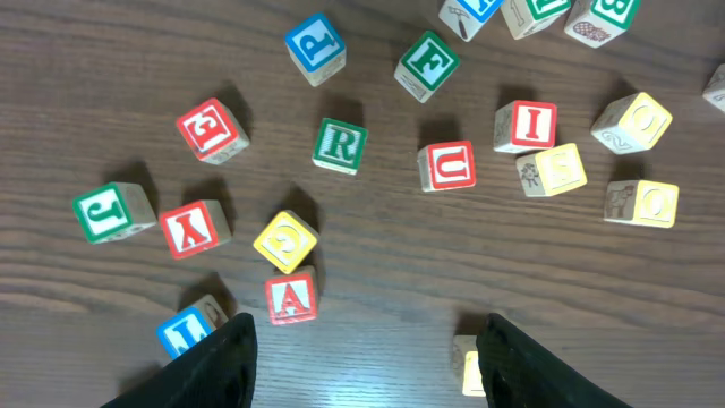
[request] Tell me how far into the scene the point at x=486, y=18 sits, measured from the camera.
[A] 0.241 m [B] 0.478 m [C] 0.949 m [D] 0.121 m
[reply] [A] 0.241 m
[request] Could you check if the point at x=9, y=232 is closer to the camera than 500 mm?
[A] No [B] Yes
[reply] [B] Yes
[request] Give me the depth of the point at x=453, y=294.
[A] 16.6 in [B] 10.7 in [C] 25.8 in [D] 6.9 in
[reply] [B] 10.7 in
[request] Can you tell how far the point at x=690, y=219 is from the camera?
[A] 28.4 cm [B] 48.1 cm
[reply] [A] 28.4 cm
